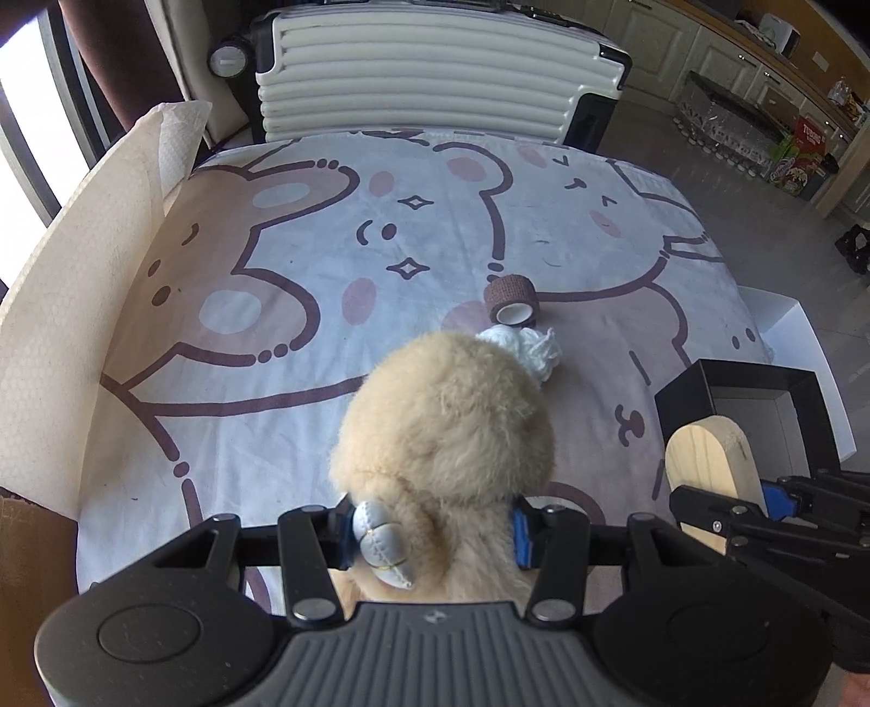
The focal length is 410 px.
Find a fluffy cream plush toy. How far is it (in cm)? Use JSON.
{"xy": [445, 433], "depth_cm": 11.7}
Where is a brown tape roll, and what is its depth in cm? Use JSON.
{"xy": [509, 298], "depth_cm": 30.6}
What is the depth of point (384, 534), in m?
0.103
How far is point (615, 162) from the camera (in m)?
0.477
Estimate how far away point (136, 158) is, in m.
0.271
